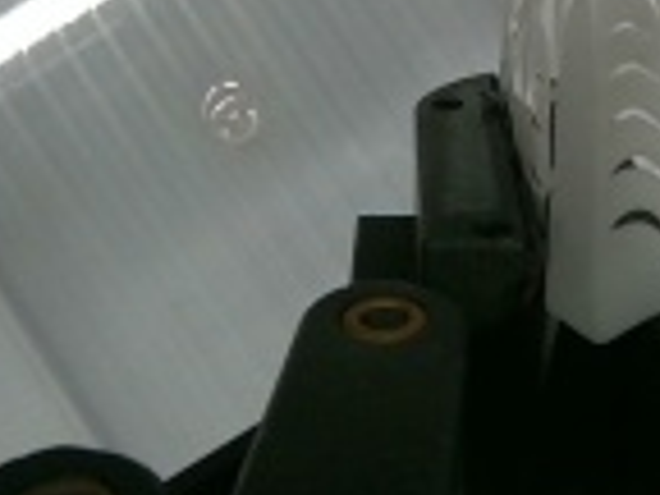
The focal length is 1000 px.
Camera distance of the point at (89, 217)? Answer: 0.256 m.
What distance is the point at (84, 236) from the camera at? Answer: 0.256 m.
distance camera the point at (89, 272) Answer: 0.257 m.
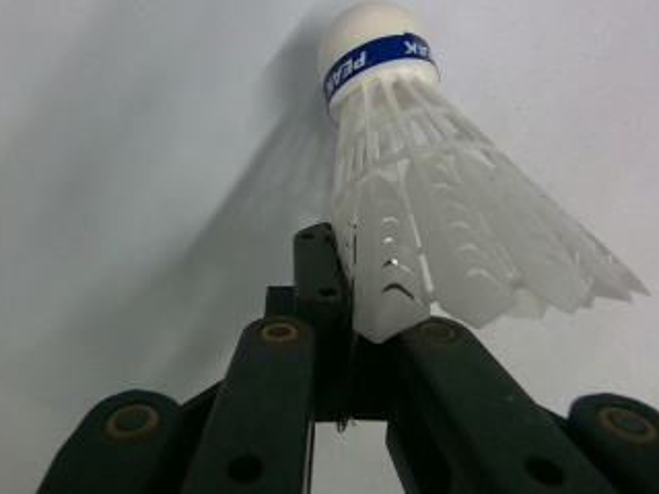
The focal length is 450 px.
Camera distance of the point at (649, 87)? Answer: 0.140 m.
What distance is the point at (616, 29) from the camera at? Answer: 0.135 m.
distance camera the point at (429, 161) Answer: 0.081 m.
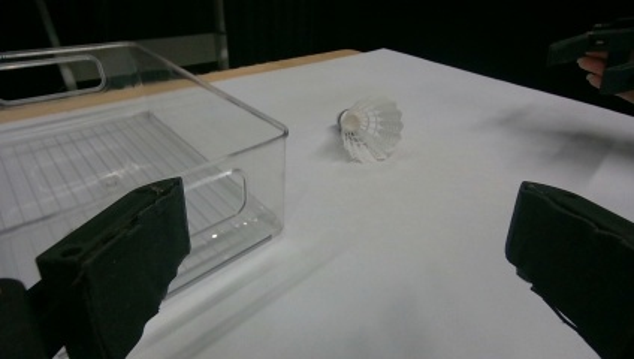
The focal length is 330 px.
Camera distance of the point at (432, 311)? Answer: 0.187 m.
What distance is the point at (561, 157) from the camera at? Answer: 0.353 m.
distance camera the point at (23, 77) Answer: 1.244 m.
